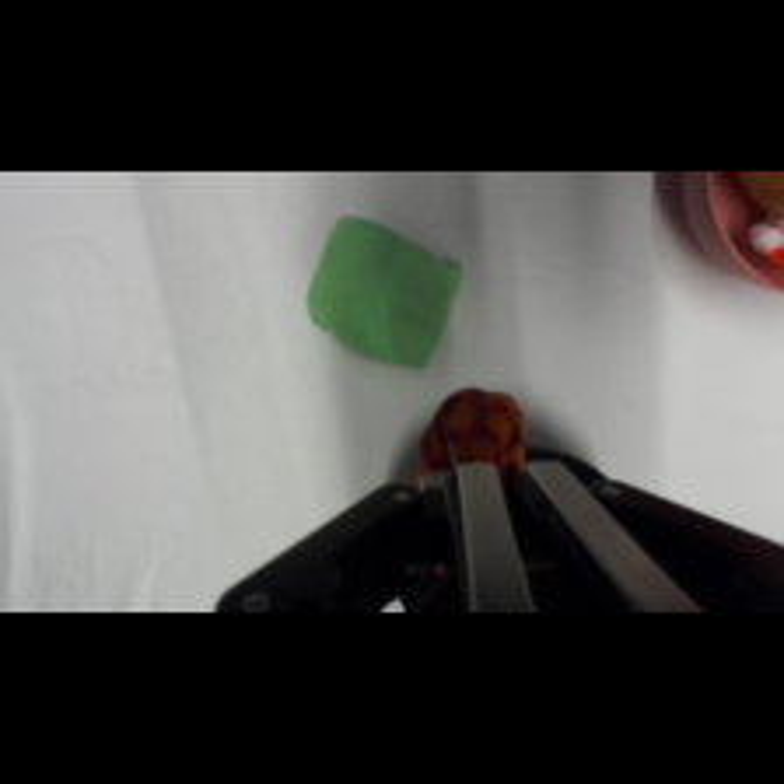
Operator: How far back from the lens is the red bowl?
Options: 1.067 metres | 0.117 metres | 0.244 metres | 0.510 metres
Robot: 0.244 metres
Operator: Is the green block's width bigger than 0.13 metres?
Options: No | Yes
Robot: No
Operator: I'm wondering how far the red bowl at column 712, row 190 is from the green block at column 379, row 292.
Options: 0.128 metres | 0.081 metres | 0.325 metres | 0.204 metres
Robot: 0.204 metres
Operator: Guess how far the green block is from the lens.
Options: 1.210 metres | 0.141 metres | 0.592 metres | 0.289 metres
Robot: 0.289 metres
